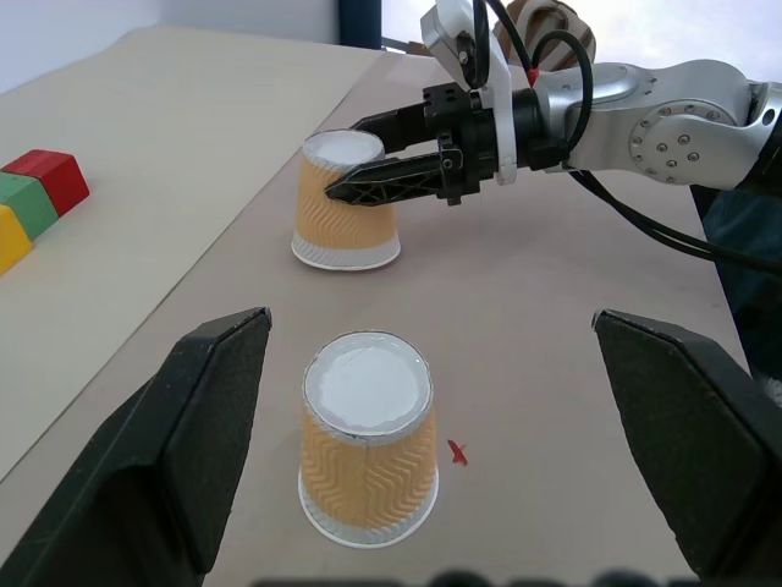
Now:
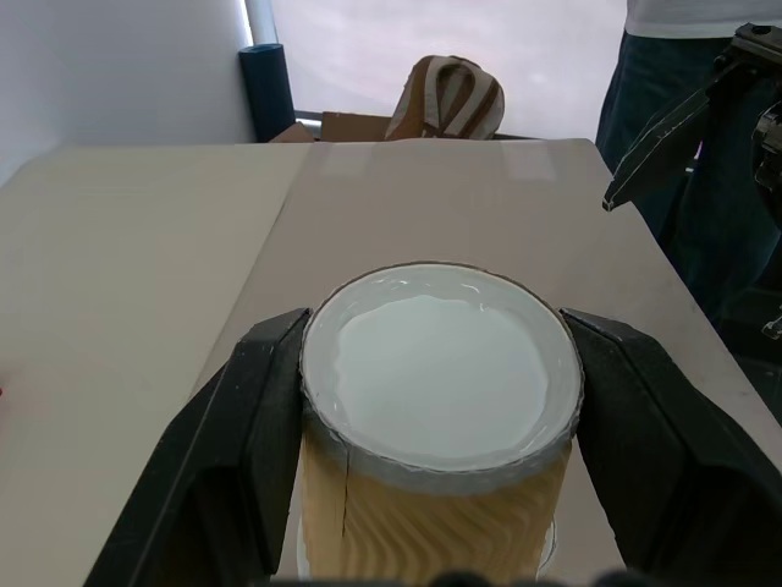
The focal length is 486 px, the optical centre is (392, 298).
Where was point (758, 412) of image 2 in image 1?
[715, 320]
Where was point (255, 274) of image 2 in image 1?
hidden
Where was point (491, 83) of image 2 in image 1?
[585, 31]
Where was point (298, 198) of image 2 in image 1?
[360, 95]
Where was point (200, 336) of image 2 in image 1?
[248, 182]
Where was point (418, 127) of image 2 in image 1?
hidden
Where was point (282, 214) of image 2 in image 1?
[342, 105]
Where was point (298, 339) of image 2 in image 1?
on the gripper
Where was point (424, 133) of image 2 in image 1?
hidden
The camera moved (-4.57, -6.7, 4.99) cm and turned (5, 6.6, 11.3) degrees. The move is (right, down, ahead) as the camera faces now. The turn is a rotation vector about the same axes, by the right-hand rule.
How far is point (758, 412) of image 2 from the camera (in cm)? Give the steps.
Same point in image 1: (715, 320)
Lens distortion: small
Corrected for the turn = (715, 320) rotated by (-5, -6.6, -11.3) degrees = (643, 305)
Shift in x = 643 − 758 = -115 px
Pixels from centre = 643 − 392 = 251 px
Depth = (focal length × move right − pixels from centre × move ahead) / shift = (486 × (-4.57) − 251 × 4.99) / (-115) = (-2221.02 − 1252.49) / (-115) = -3473.51 / (-115) = 30.2 cm
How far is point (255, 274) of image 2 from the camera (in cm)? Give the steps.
Same point in image 1: hidden, so can't triangulate
Depth ≈ 45.3 cm
